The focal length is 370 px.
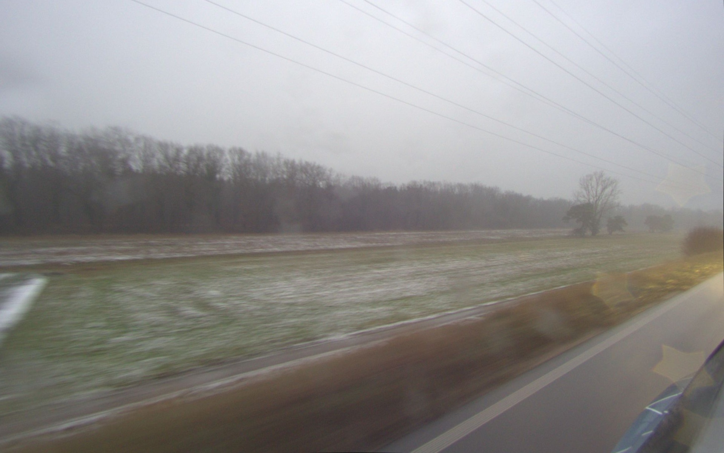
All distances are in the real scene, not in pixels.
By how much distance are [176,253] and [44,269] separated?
1634 cm

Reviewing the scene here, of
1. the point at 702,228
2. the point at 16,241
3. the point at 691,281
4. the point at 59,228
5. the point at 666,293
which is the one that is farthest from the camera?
the point at 59,228

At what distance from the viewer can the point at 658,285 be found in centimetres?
903

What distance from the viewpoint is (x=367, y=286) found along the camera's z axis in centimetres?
2890

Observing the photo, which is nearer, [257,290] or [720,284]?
[720,284]

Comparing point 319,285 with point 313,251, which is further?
point 313,251

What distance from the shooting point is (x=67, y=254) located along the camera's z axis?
154 feet

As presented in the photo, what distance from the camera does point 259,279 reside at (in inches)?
1243

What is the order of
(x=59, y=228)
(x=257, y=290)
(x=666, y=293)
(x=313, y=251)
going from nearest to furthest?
(x=666, y=293) → (x=257, y=290) → (x=313, y=251) → (x=59, y=228)

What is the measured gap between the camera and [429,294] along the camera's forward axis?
25709 millimetres

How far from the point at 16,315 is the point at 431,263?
36552 millimetres

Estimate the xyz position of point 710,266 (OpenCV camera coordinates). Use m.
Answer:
(12.61, 1.53, 13.36)

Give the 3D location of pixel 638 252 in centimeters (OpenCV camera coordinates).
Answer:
(4931, 507, 6562)

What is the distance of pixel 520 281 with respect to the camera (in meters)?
31.8

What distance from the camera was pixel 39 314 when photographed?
19373 mm

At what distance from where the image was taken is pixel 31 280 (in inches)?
1149

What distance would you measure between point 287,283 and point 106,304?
1216 cm

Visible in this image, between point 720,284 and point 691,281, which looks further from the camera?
point 691,281

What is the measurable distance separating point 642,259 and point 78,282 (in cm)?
6710

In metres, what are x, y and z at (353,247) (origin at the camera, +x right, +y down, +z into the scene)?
(-0.59, 4.31, 65.89)

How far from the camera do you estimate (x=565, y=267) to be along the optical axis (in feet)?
136

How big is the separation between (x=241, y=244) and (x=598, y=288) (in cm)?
6202

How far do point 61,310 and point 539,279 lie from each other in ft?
113
